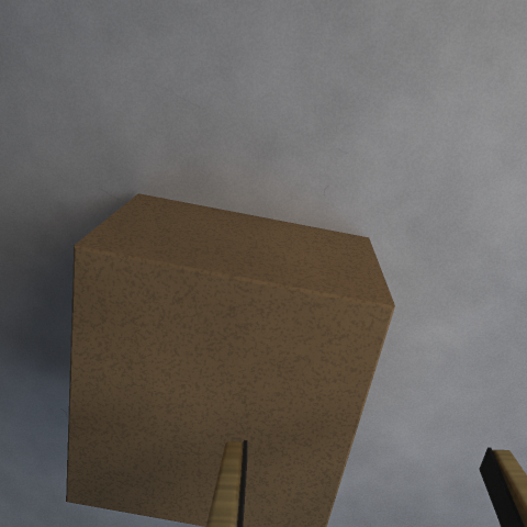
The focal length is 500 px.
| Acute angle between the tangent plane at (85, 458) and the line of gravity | 90° |
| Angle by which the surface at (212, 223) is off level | 90° |
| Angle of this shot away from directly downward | 22° |
